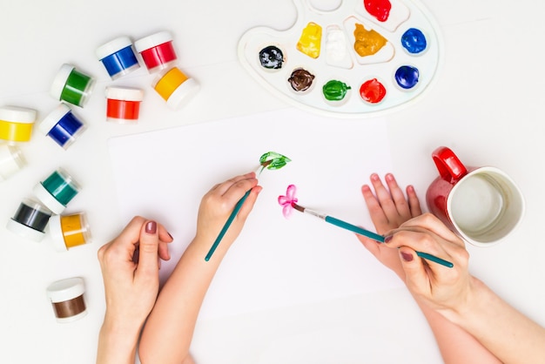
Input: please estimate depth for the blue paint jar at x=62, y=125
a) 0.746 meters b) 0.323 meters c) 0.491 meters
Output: a
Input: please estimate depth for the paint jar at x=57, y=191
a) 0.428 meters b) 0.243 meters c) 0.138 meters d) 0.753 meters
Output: d
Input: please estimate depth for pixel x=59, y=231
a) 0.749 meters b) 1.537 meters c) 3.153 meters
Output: a
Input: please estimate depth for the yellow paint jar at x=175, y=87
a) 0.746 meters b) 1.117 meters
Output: a
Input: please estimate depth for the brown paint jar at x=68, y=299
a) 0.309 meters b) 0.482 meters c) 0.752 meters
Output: c
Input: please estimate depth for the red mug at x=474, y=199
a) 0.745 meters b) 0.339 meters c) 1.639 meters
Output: a
